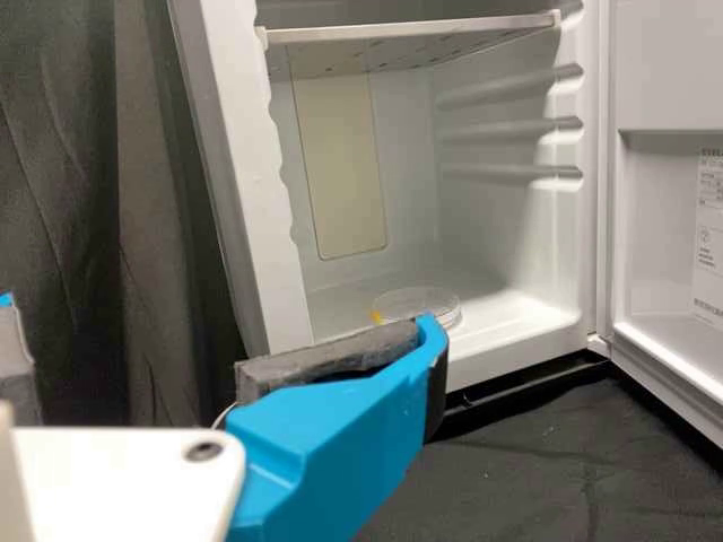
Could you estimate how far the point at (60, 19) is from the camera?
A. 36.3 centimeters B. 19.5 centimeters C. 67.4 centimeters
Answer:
C
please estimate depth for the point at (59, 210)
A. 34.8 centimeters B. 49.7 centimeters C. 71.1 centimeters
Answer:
C
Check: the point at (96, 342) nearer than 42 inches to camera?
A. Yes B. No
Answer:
A
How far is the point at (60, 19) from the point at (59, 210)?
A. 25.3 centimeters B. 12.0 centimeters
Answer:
A
